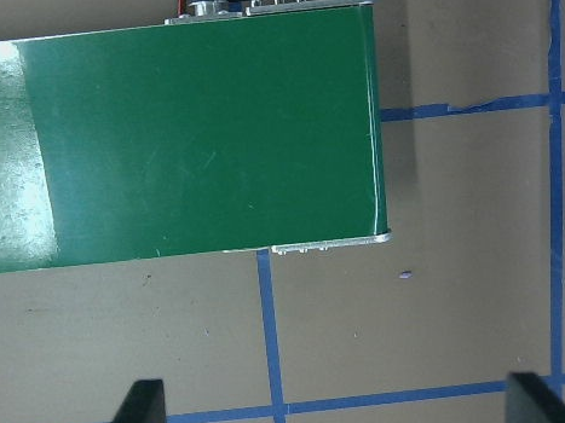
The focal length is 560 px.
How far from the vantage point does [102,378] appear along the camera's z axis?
1.572 ft

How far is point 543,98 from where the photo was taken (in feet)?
1.395

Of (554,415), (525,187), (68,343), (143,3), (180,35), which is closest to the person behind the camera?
(554,415)

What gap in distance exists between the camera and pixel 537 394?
0.432 ft

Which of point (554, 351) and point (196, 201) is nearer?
point (196, 201)

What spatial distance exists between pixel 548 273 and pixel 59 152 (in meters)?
0.387

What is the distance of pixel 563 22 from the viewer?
1.350 feet

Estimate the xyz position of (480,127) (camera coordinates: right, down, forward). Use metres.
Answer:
(0.155, -0.066, 0.431)

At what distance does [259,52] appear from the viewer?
35.3 centimetres

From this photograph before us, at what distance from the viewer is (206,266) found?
45.6 cm

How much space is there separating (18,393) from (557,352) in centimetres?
45.5

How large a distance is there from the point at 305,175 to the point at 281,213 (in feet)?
0.098

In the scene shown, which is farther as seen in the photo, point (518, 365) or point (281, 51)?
point (518, 365)

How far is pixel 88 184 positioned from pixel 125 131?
0.043 m

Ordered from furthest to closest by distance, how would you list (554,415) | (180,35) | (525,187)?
(525,187)
(180,35)
(554,415)

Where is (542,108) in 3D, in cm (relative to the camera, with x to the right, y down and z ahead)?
(20.3, -8.1, 42.7)

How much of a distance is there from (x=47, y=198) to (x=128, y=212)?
54mm

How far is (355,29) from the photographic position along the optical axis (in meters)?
0.349

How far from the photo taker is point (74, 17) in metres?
0.409

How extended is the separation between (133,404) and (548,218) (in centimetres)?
40.4

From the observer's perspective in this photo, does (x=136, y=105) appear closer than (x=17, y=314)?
Yes

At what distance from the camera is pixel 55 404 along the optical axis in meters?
0.484

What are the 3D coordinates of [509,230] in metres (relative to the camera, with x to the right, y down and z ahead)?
(0.184, 0.015, 0.451)
